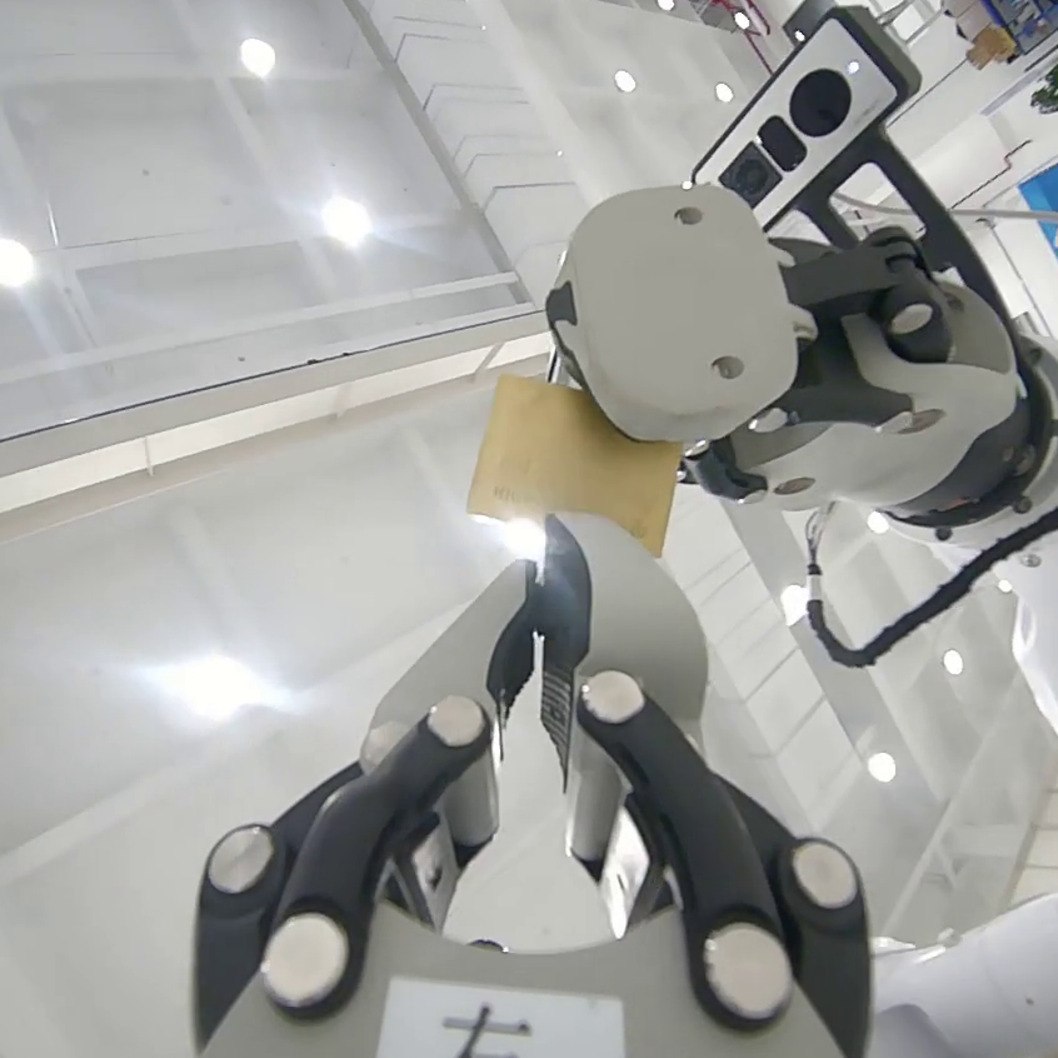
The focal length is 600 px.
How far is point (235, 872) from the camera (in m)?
0.068
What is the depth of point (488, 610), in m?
0.113
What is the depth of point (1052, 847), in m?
4.286
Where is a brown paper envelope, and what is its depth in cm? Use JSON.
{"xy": [559, 470], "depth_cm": 12.2}
